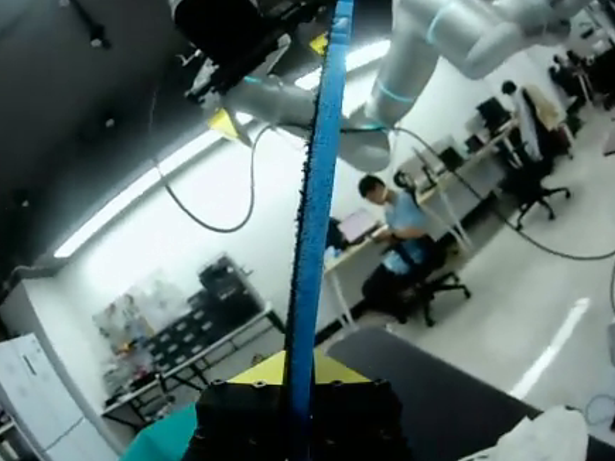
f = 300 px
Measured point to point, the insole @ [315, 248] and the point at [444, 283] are 2.71 metres apart.
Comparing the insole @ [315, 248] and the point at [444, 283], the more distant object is the point at [444, 283].
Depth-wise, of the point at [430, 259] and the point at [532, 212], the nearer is the point at [430, 259].
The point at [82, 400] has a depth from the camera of 2.16 metres.
